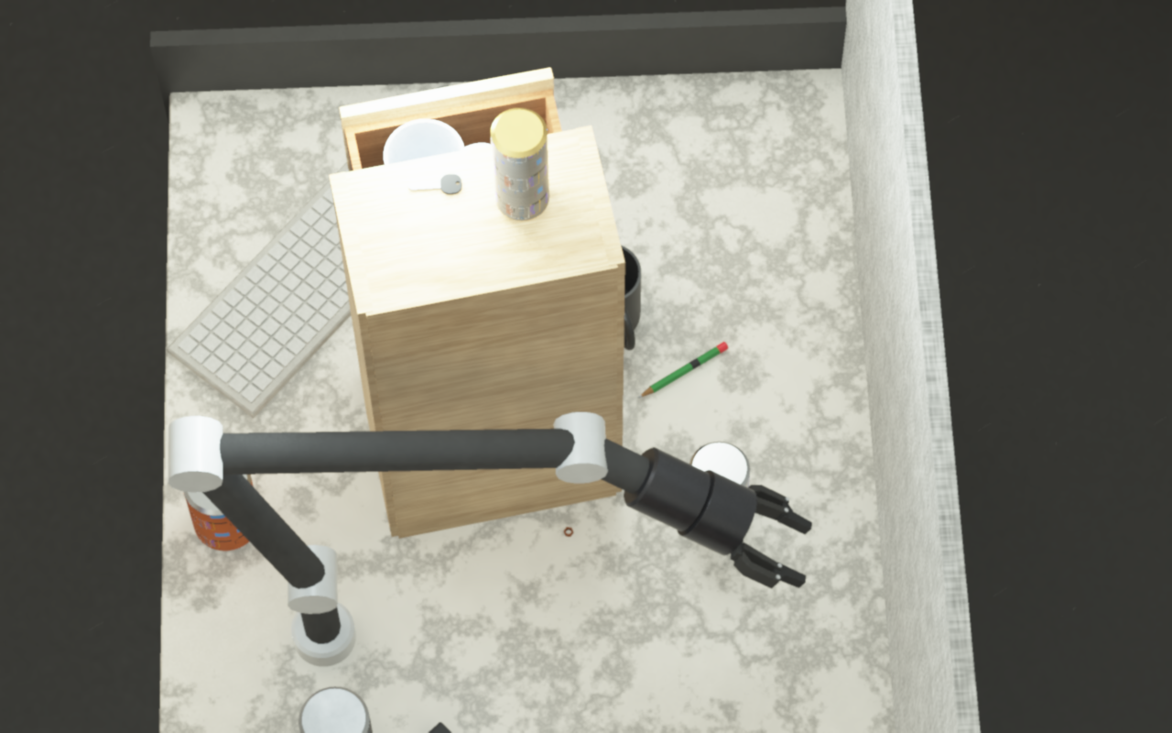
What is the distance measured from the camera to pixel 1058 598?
441.4cm

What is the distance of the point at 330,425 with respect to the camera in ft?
12.33

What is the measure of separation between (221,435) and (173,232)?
71.4cm

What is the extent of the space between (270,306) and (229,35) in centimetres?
31.9

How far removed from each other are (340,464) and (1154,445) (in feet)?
5.26

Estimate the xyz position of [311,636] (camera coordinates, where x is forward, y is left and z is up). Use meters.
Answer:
(3.595, 0.293, -0.288)

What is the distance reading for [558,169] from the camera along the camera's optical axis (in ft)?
10.71

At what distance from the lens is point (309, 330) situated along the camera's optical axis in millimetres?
3790

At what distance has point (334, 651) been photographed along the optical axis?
360.7 cm

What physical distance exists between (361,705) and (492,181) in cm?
60.2

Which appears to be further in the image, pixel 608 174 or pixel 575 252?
pixel 608 174

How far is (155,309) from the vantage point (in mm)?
4602

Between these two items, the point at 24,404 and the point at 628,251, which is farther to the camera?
the point at 24,404

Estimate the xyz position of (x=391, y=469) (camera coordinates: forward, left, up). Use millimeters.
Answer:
(3291, 191, -101)

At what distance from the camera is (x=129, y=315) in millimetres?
4598

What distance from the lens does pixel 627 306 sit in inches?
147.03

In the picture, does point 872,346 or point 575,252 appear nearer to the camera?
point 575,252
